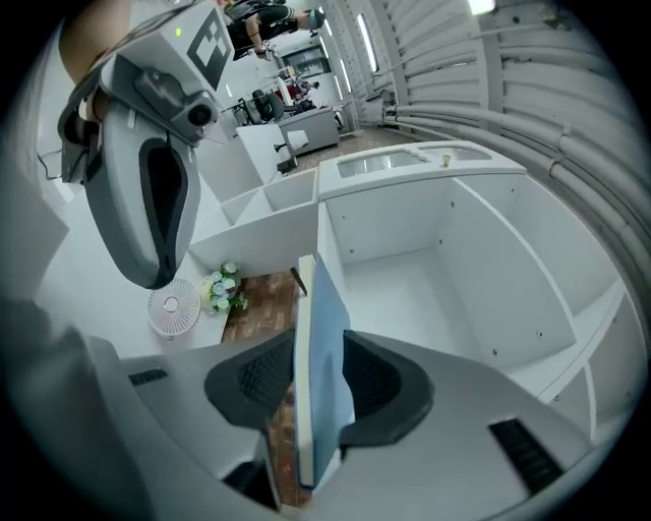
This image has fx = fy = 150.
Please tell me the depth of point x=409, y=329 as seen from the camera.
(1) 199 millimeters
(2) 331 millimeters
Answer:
2
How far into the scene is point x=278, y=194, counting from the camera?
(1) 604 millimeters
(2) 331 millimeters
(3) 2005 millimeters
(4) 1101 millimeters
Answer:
1
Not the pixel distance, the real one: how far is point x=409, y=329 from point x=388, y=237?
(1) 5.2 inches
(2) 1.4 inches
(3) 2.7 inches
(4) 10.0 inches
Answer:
4
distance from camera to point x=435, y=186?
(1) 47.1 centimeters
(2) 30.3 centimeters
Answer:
2
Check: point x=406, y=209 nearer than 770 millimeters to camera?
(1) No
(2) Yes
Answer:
2
